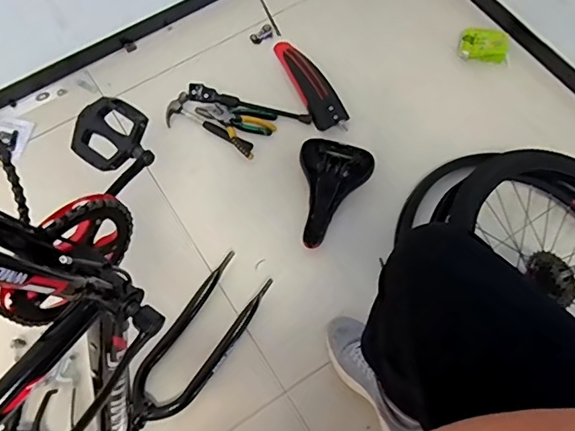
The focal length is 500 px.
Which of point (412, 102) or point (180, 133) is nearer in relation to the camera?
point (180, 133)

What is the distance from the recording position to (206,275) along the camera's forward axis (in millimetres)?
1022

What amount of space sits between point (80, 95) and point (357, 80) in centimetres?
69.9

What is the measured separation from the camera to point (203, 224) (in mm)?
1067

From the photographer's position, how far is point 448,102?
125.7cm

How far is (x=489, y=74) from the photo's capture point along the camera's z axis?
3.997 ft

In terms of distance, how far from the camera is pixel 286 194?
108.8cm

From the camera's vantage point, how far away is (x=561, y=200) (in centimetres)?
106.1

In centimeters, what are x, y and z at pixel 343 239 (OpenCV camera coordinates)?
(11.5, 4.9, 103.8)

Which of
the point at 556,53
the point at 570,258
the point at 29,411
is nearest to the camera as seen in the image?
the point at 29,411

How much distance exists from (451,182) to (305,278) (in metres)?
0.36

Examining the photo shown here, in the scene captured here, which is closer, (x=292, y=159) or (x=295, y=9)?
(x=292, y=159)

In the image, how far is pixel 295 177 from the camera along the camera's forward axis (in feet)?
3.61

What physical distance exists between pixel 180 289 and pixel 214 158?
0.30 m

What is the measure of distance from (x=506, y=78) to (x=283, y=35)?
1.811 feet

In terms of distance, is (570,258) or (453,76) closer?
(570,258)

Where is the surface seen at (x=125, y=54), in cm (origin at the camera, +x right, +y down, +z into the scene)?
(-40.4, -40.2, 122.9)

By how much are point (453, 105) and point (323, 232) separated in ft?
1.68

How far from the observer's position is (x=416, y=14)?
1.30 m

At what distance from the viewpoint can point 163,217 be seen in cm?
104.7

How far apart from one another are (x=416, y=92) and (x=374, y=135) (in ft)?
0.82

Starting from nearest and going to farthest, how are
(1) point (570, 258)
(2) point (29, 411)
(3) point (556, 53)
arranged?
(2) point (29, 411) < (1) point (570, 258) < (3) point (556, 53)

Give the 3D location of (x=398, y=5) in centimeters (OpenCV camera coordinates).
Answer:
(29.1, -55.5, 131.6)
